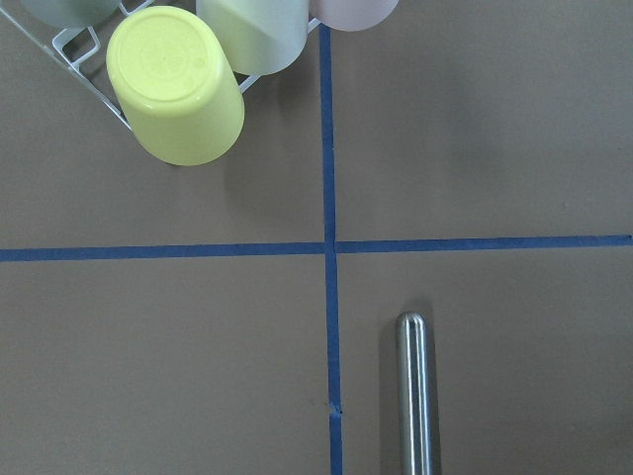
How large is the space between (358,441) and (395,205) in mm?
200

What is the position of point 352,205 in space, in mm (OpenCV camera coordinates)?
(30, -30, 390)

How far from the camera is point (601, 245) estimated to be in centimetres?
40.0

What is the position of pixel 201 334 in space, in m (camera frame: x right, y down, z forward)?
(-0.095, 0.078, 0.378)

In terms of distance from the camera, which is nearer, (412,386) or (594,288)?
(412,386)

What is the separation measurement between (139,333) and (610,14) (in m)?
0.49

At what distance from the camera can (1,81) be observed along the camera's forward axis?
1.237ft

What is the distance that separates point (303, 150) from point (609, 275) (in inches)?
11.32

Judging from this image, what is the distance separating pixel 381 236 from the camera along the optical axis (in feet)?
1.28

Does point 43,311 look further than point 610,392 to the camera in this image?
No

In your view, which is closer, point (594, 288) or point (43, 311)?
point (43, 311)

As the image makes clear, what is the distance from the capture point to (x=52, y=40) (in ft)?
1.22

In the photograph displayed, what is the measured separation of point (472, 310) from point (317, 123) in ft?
0.68

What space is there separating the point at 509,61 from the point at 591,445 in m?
0.34

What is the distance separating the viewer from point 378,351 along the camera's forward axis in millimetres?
386

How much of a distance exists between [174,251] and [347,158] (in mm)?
164

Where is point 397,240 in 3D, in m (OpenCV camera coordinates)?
(0.068, 0.001, 0.391)

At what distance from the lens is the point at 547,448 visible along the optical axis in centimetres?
39.1

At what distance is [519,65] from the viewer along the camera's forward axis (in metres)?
0.40

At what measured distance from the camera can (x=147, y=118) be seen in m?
0.24

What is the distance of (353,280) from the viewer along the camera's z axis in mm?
387
